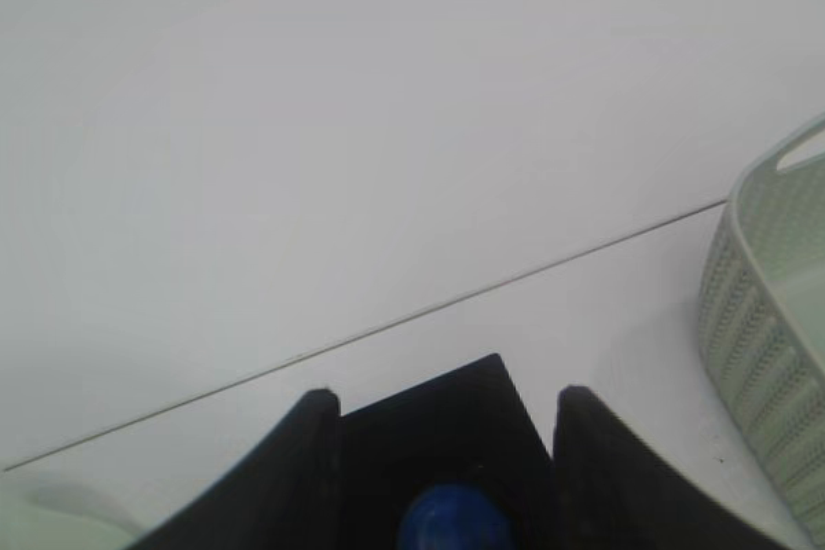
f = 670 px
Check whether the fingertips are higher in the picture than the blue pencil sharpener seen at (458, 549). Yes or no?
yes
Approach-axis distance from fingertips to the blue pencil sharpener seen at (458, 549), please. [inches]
roughly 2.6 inches
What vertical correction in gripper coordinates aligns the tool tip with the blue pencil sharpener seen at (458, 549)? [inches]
3.6 inches down
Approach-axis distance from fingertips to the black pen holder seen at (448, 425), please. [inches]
roughly 2.8 inches
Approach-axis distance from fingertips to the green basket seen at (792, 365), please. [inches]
roughly 3.5 inches
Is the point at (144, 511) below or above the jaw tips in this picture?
below
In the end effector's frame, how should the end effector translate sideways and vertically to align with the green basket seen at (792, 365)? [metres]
0.109 metres right, then 0.036 metres down
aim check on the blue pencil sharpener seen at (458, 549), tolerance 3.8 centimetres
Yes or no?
no
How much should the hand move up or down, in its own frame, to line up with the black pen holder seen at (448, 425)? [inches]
1.8 inches down
